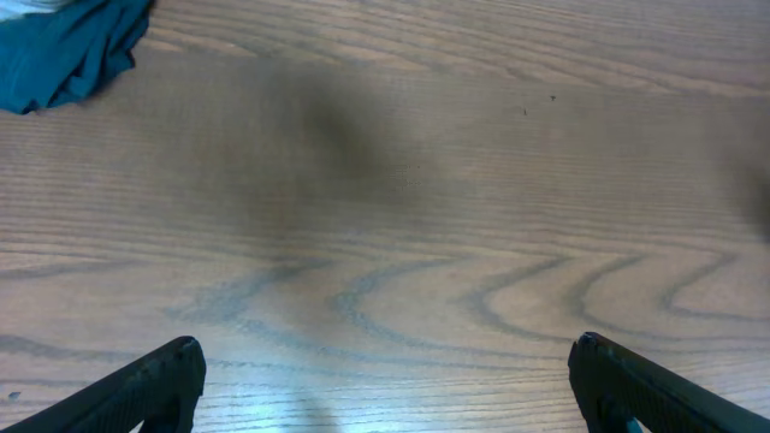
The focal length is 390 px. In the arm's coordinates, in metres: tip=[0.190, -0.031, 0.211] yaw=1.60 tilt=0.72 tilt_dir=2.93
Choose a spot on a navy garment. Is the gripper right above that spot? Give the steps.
Navy garment: at (65, 47)
Where the gripper would land: (328, 325)
Gap right in the image ≈ -0.201 m
Gap up in the image ≈ 0.196 m
Image right, in the arm's axes = (cos(yaw), sin(yaw)) = (cos(1.60), sin(1.60)) = (-0.029, 1.000)
Image up, in the arm's axes = (-sin(yaw), cos(yaw)) = (-1.000, -0.029)
Move = gap right × image right + gap up × image up = -0.201 × (-0.029, 1.000) + 0.196 × (-1.000, -0.029) = (-0.190, -0.207) m
Target = tip + move = (0.190, -0.031) + (-0.190, -0.207) = (0.000, -0.238) m
Length of the move = √((-0.190)² + (-0.207)²) = 0.281 m
Lined up (within 0.02 m)? 0.281 ≥ 0.02, so no
